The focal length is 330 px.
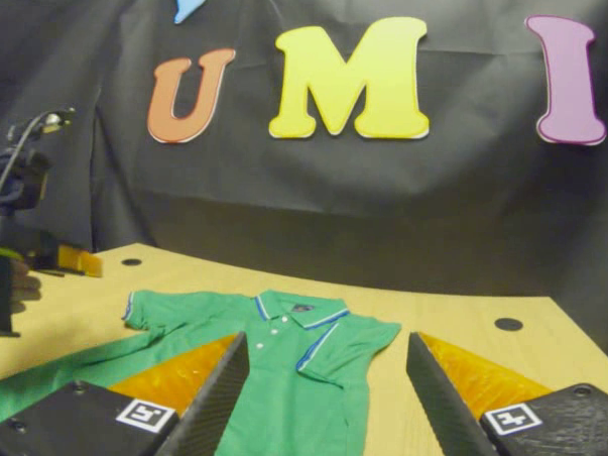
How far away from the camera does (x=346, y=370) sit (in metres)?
0.383

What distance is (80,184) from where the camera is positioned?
87.4 cm

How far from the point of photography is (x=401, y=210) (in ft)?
1.971

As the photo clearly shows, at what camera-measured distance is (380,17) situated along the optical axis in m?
0.570

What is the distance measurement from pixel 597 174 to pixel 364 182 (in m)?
0.488

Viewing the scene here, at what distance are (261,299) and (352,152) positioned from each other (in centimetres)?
36.6

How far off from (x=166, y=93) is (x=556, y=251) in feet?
3.643

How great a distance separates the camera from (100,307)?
20.47 inches

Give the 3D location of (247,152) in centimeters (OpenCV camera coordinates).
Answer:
(-13.3, -19.4, 72.0)

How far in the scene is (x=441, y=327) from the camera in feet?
1.621

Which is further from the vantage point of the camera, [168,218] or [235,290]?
[168,218]

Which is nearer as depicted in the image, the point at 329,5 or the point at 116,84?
the point at 329,5

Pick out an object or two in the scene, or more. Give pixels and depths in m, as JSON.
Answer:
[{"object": "knit green polo shirt", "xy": [280, 404], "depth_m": 0.328}]

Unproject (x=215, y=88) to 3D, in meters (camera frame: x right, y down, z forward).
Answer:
(-0.245, -0.413, 0.764)

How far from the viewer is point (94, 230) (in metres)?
0.932

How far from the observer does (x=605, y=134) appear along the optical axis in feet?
1.255

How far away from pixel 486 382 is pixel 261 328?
442 mm

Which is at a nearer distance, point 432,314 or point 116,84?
point 432,314
